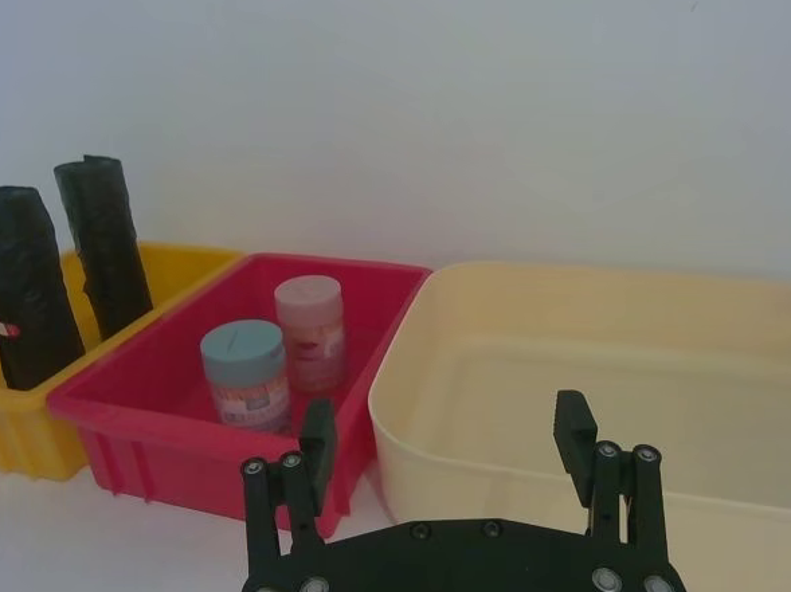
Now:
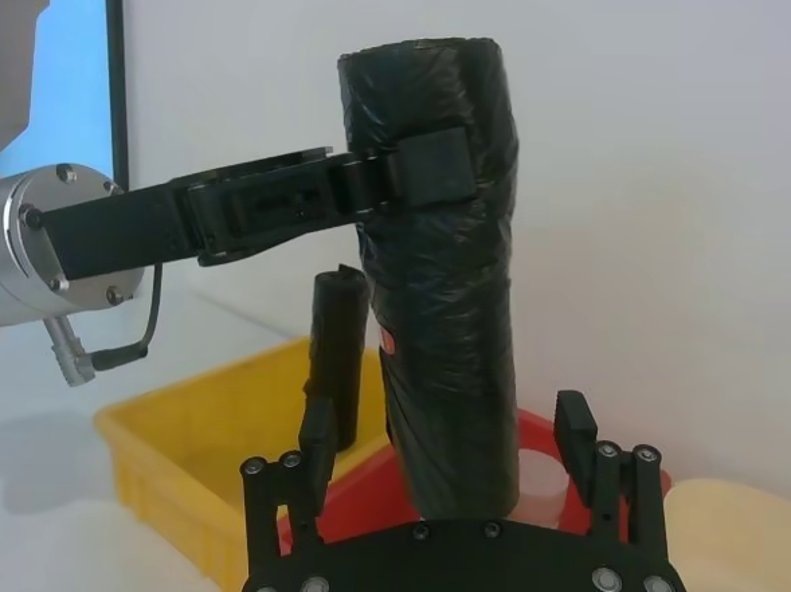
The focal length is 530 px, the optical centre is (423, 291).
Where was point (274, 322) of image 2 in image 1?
hidden
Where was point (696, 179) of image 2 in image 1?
[406, 3]
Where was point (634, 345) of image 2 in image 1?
[396, 175]
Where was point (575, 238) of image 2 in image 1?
[320, 85]
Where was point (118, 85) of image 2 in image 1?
out of view
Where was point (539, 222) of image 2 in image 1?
[284, 76]
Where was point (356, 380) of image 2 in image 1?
[138, 267]
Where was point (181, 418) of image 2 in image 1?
out of view
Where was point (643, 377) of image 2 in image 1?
[410, 202]
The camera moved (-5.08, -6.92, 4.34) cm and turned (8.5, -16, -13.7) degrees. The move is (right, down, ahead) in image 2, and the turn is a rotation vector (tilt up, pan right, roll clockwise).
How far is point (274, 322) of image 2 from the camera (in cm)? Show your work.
In image 1: hidden, so can't triangulate
Depth: about 71.4 cm
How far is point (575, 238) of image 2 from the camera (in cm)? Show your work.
In image 1: (320, 85)
Lens distortion: small
Corrected for the turn = (320, 85) rotated by (-8.5, 16, 13.7) degrees = (510, 171)
Disparity in y = 171 - 238 = -67 px
Pixels from centre = 171 - 291 = -120 px
Depth = (focal length * move down - pixels from centre * move ahead) / disparity = (530 * (-6.92) - (-120) * 4.34) / (-67) = (-3667.6 - (-520.8)) / (-67) = -3146.8 / (-67) = 47.0 cm
